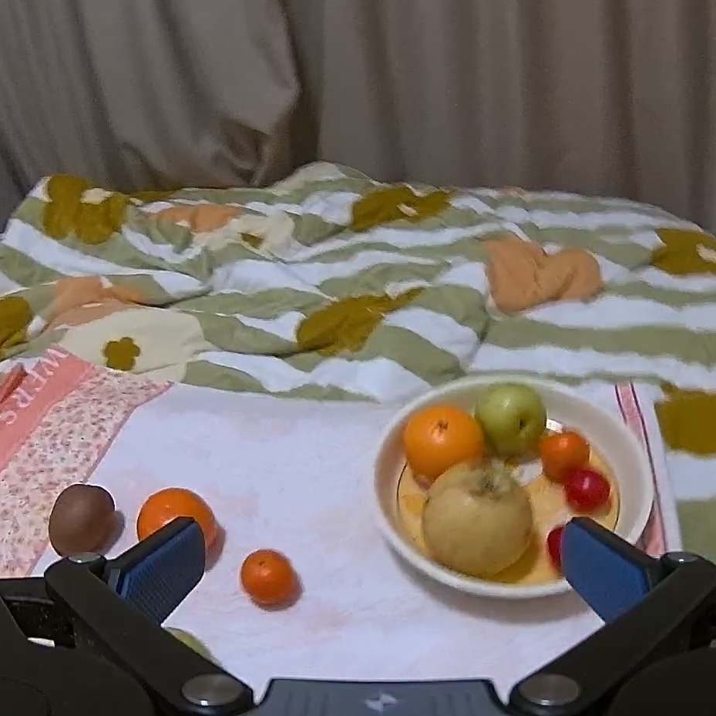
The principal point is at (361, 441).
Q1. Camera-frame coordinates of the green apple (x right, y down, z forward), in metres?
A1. 0.097, 0.016, 0.412

